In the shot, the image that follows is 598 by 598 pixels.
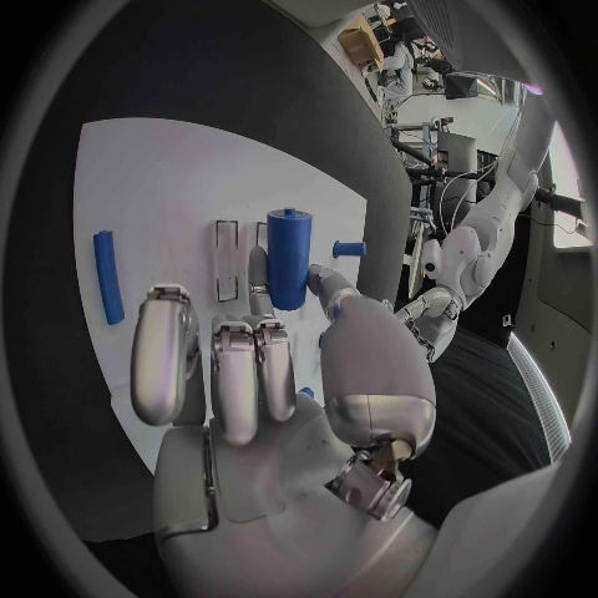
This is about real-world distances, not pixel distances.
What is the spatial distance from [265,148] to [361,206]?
0.20 metres

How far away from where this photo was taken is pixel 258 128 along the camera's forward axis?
129mm

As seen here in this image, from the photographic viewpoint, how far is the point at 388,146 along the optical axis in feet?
1.04

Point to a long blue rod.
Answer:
(109, 273)

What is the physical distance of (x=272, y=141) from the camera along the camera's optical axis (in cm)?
14.2

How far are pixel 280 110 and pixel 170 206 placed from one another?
138 mm

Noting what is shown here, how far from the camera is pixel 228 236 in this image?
12.6 centimetres

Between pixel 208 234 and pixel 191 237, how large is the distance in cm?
1.5

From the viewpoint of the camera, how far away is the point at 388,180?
34.8cm

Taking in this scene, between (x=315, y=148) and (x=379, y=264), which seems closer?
(x=315, y=148)

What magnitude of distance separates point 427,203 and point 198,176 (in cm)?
150.9

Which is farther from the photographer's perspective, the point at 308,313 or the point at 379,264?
the point at 379,264

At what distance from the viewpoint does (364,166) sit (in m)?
0.26

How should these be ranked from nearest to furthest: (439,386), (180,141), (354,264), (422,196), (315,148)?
(180,141), (315,148), (354,264), (439,386), (422,196)

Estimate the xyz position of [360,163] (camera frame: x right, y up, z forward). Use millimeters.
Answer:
(119, 195, 253)

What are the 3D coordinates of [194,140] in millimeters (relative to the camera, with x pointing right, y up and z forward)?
(-79, 100, 95)

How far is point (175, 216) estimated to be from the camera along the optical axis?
102 millimetres

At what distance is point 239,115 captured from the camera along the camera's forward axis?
0.11 metres

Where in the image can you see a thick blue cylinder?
(288, 256)
